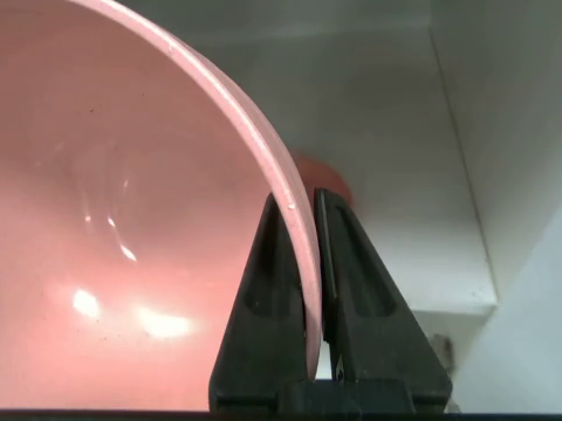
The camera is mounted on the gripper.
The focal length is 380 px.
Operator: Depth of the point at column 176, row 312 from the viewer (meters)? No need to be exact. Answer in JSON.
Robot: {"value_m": 0.16}
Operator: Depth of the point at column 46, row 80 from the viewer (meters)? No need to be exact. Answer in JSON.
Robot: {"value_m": 0.13}
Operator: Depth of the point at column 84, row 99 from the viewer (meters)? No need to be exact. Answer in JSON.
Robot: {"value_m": 0.14}
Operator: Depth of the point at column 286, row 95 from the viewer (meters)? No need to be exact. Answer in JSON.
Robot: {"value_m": 0.55}
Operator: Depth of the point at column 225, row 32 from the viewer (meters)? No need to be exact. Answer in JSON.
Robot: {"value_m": 0.66}
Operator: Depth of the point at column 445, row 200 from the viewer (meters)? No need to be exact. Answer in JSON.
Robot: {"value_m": 0.38}
